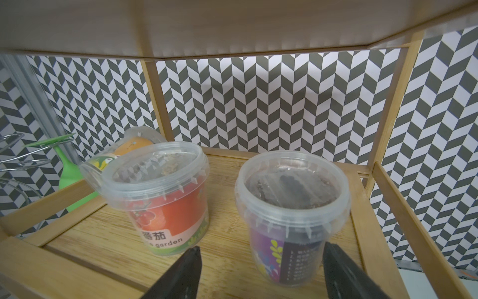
> Tell me whether the red pot near (165, 207) sits left of the fingers.
Yes
> How far up or down in the gripper frame must the TCP shift to be aligned with the red pot near (165, 207)? Tell me briefly.
Nudge it 0.7 cm up.
> Estimate the distance between the camera and the red pot near (165, 207). Tell me briefly.
The depth is 11.4 cm.
